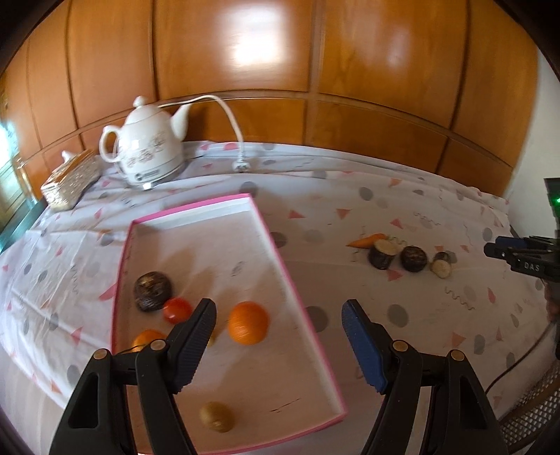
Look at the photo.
Question: With depth measured from the camera, does `depth(the white kettle) < depth(the dark round fruit at pixel x=153, y=291)` hold?
Answer: no

Question: If a printer prints this photo starting from its top edge, which of the dark round fruit at pixel x=153, y=291 or the brownish kiwi-like fruit at pixel x=217, y=415 gets printed first?
Answer: the dark round fruit

Question: If a scanner read the photo column by column starting from the right, which would it reach first: the dark round fruit at pixel x=153, y=291 or the orange at pixel x=248, y=322?
Answer: the orange

Question: If this photo is mirrored horizontally, which side of the orange at pixel x=248, y=322 will the white kettle be on, right or left?
Answer: right

